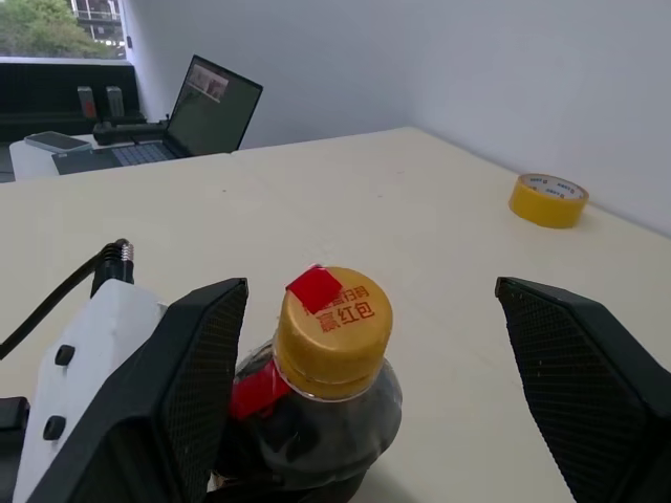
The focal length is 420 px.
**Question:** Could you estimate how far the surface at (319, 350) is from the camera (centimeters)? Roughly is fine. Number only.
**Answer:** 10

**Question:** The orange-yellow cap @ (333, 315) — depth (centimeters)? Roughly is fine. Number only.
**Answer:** 10

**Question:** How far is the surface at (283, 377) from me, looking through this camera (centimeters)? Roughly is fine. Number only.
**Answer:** 12

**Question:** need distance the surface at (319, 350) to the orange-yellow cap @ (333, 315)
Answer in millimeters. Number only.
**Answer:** 10

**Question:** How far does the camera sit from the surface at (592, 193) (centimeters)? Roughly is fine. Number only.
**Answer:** 57

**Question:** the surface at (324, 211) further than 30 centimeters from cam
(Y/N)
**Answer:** Y.

